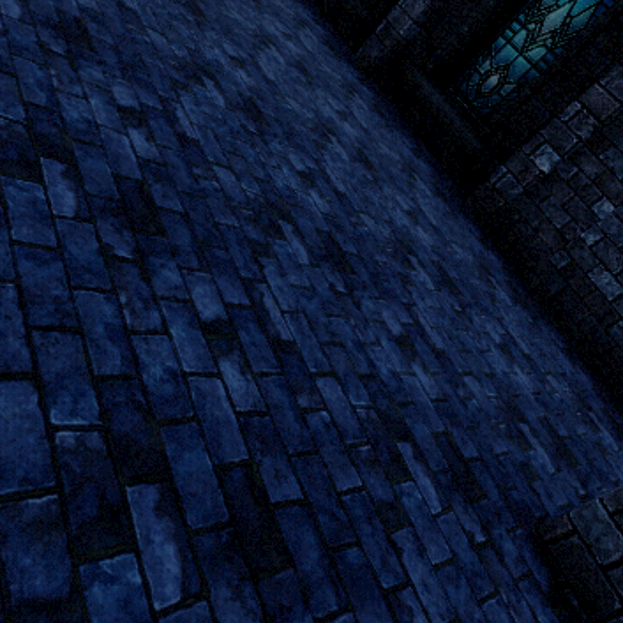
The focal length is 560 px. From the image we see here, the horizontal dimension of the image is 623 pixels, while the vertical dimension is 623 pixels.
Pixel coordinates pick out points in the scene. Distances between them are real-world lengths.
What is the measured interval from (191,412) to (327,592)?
77 cm

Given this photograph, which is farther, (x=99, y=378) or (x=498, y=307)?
(x=498, y=307)

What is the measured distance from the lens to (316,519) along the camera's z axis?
2167 mm

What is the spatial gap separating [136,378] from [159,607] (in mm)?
739

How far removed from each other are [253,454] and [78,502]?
0.72 m

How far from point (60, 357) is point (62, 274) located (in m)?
0.38

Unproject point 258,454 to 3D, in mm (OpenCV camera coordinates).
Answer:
(-209, 536, 2163)

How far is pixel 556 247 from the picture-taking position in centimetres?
639

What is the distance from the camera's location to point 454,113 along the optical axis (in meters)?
7.37

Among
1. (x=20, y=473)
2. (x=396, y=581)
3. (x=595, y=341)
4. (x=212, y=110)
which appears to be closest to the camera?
(x=20, y=473)

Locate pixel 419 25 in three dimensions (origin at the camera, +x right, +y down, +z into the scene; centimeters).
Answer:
(147, -400, 783)

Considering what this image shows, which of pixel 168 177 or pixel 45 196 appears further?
pixel 168 177

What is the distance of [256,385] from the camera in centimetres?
240

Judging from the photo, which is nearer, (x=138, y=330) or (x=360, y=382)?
(x=138, y=330)

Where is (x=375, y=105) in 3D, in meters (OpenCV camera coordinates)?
(0.81, -2.72, 7.37)

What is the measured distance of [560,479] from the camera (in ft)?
12.7

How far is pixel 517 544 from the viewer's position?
3.02 m

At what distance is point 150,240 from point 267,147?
6.11 ft

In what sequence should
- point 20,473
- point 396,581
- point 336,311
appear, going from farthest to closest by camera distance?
point 336,311 → point 396,581 → point 20,473

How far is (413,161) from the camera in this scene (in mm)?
6785

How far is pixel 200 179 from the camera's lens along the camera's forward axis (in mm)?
3147

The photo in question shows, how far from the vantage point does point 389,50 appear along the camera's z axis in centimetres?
796

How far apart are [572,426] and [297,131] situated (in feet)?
10.6
